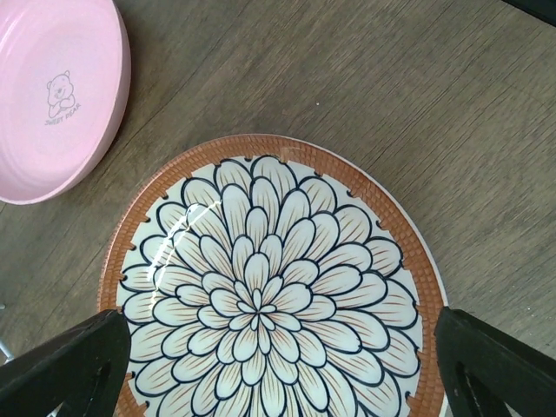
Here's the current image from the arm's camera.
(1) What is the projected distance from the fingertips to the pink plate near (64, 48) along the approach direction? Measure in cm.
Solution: 25.6 centimetres.
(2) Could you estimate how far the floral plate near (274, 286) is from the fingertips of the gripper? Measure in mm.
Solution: 110 millimetres.
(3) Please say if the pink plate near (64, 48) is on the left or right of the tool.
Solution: Left.
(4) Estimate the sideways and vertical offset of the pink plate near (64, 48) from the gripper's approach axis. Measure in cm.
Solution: 19.3 centimetres left, 7.4 centimetres up.
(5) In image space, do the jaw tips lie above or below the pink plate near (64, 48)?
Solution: Below.
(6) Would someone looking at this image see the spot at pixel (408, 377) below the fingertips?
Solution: Yes.
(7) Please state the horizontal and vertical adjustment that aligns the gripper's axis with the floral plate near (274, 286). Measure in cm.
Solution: 0.4 centimetres left, 5.8 centimetres down.
